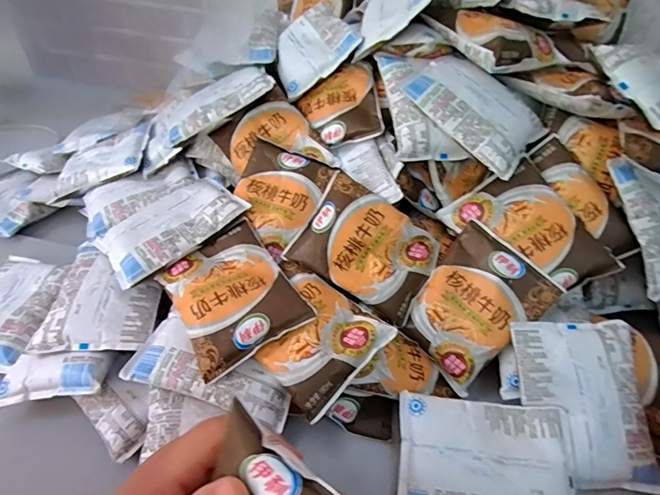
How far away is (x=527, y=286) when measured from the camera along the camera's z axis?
0.37 m

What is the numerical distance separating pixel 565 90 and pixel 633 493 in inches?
13.60

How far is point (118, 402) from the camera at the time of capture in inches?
13.37

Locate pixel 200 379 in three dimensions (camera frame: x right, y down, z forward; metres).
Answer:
(-0.098, 0.100, 0.323)

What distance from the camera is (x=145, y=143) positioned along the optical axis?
0.51 metres

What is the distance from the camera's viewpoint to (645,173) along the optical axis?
38.0 centimetres

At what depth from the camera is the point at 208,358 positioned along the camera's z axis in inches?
12.71

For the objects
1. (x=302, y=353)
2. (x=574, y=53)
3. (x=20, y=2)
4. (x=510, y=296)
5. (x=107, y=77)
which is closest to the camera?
(x=302, y=353)

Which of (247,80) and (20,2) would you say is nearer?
(247,80)

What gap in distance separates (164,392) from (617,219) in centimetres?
42.0

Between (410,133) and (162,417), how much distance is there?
12.53 inches

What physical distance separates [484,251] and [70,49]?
32.27 inches

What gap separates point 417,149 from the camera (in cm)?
39.2

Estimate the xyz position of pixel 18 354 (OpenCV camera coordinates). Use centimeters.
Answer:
(-27.2, 9.3, 37.2)

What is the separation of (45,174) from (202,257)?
0.31 meters

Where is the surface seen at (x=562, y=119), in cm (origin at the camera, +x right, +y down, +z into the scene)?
(22.9, -12.6, 41.8)

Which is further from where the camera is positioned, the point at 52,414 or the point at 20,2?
the point at 20,2

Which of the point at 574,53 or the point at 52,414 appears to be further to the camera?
the point at 574,53

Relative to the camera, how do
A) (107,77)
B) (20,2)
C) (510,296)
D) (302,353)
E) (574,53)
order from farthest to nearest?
(107,77)
(20,2)
(574,53)
(510,296)
(302,353)

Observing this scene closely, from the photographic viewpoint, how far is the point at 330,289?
372 millimetres

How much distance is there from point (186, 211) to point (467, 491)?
0.34 metres

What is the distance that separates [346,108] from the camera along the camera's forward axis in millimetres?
435

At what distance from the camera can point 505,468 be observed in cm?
30.8
